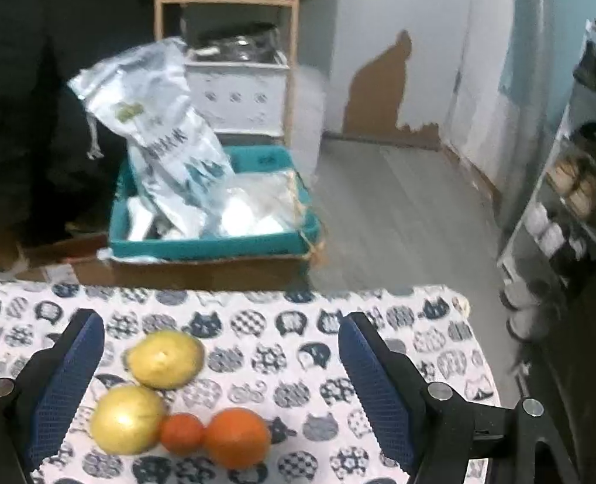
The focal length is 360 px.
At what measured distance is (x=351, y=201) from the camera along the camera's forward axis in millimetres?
1359

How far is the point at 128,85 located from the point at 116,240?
0.256 metres

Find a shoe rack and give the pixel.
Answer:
(587, 196)

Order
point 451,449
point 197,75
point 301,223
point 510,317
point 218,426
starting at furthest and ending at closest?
1. point 510,317
2. point 197,75
3. point 301,223
4. point 218,426
5. point 451,449

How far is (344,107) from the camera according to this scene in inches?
63.98

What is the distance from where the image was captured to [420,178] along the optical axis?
5.137 ft

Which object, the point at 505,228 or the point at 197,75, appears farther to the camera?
the point at 505,228

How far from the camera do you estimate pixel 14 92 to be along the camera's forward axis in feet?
1.381

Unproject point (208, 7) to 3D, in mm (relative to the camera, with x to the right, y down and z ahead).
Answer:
(-216, -645, 819)

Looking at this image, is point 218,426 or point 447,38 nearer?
point 218,426

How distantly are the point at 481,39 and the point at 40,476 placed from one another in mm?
2001

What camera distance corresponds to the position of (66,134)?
567 millimetres

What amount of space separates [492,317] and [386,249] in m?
0.428

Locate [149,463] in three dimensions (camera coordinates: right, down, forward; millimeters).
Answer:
(-135, 226, 290)

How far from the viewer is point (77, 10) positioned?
43.7 cm

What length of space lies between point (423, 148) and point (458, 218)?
587 mm

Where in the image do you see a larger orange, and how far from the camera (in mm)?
(237, 436), 292 mm

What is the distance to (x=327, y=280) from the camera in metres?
1.047

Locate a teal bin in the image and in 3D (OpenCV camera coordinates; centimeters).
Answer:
(213, 248), at (-13.5, 1.1, 56.5)

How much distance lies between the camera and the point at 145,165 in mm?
560
